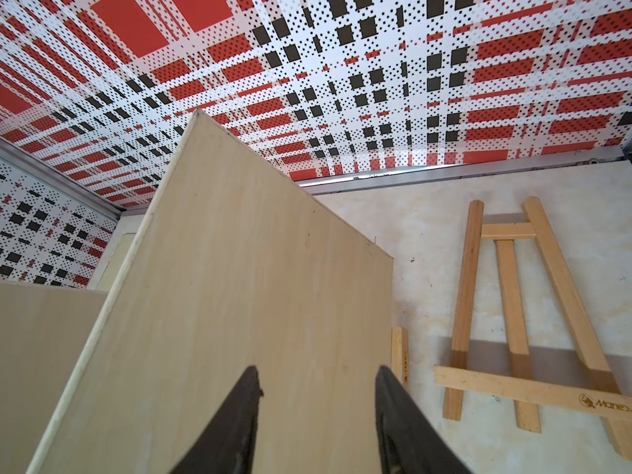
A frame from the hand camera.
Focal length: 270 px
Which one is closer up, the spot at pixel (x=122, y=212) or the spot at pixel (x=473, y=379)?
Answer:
spot at pixel (x=473, y=379)
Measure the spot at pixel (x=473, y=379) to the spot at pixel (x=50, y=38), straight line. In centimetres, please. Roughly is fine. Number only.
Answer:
72
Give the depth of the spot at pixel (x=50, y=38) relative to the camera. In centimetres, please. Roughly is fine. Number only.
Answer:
39
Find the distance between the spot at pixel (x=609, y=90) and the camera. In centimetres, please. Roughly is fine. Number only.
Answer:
36
